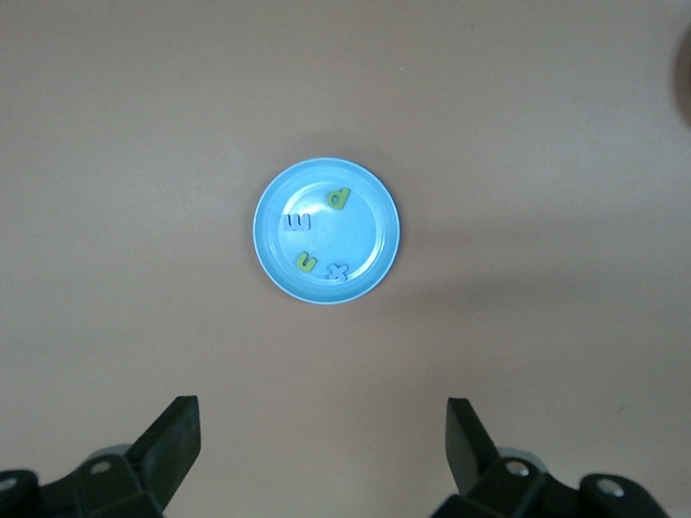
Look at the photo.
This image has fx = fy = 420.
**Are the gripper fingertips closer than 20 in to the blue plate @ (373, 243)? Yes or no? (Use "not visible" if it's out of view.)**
Yes

